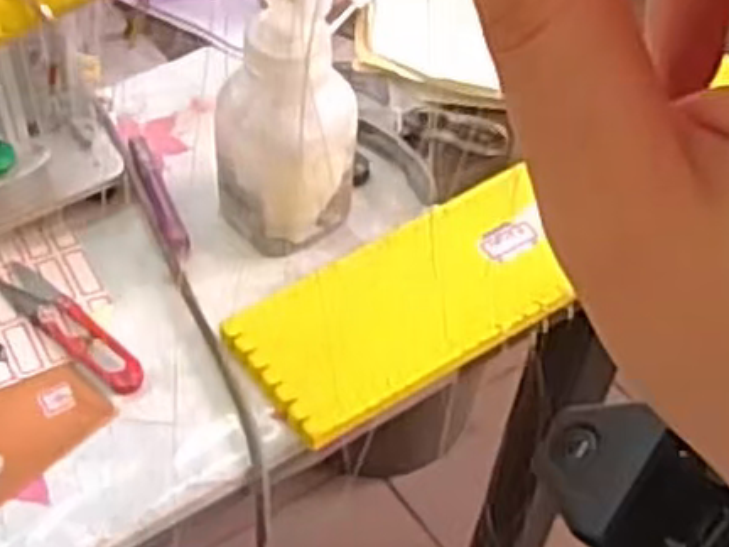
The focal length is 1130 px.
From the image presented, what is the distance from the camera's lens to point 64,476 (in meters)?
0.505

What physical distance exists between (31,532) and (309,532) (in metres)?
0.715

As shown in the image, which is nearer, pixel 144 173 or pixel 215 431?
pixel 215 431

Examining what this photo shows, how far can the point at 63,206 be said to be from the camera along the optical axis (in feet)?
1.948

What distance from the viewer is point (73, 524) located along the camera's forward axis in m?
0.487

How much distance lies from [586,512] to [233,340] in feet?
1.079

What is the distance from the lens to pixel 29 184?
1.903ft

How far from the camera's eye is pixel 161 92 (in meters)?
0.667

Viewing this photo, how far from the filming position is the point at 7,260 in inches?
22.75

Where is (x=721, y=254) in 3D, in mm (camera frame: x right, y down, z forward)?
(46, -2, 153)

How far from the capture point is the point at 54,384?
1.752 feet

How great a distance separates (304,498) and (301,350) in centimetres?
68.1

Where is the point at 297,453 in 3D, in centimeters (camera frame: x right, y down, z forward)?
(-3.1, 8.3, 52.0)

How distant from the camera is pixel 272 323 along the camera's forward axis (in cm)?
54.7

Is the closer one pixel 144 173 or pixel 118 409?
pixel 118 409

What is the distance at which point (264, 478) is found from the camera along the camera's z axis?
511mm

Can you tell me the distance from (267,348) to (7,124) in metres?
0.193

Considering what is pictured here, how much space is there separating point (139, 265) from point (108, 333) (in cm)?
4.9

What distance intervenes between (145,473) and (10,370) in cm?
8.9

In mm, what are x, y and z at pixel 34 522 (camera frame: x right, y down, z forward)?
(-146, 110, 486)
